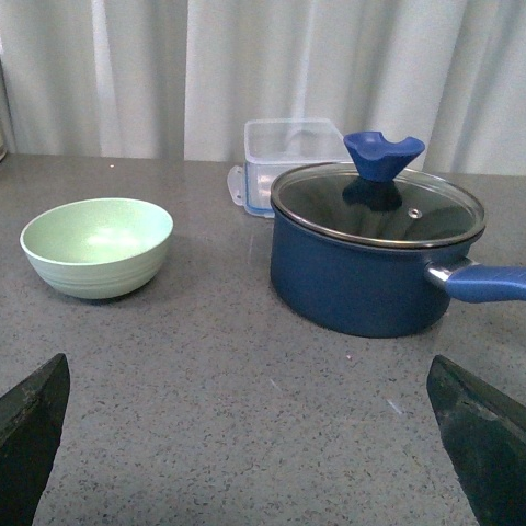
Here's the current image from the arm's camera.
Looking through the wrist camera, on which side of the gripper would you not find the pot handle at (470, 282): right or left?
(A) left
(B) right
(A) left
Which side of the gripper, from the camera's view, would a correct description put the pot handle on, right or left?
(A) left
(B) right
(B) right
